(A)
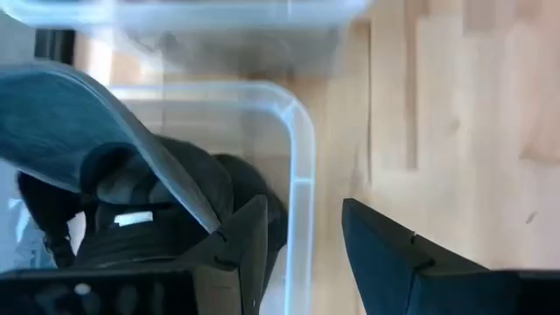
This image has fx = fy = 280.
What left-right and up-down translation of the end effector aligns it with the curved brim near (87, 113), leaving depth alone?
Left: 13.2 cm, up: 2.3 cm
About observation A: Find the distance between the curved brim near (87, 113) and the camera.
~17.5 cm
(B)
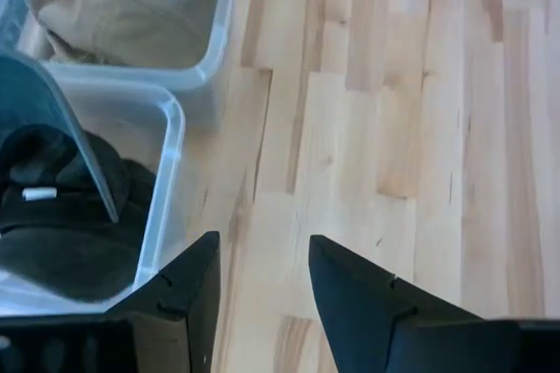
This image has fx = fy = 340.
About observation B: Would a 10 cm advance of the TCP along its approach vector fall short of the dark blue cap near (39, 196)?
Yes
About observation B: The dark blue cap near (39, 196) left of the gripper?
Yes
